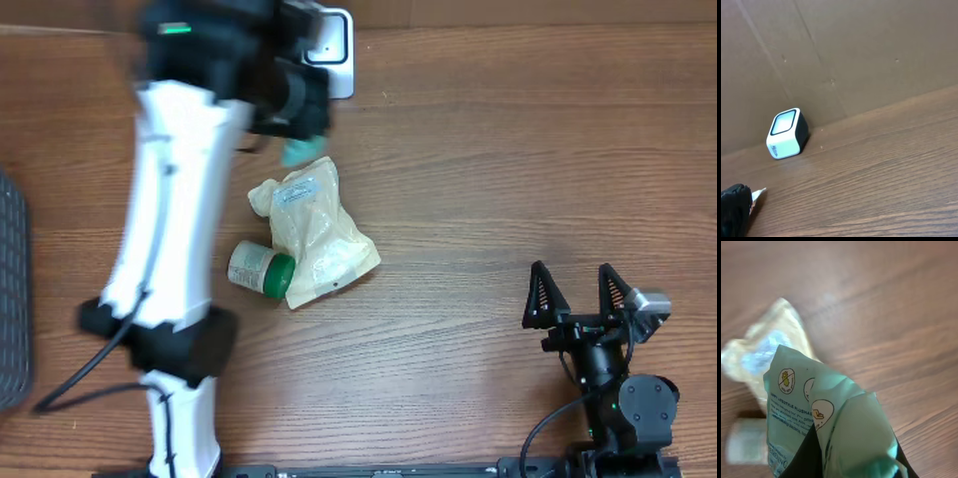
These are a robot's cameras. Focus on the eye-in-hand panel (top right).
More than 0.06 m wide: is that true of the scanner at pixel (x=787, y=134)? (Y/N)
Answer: Y
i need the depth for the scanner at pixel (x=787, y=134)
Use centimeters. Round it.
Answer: 56 cm
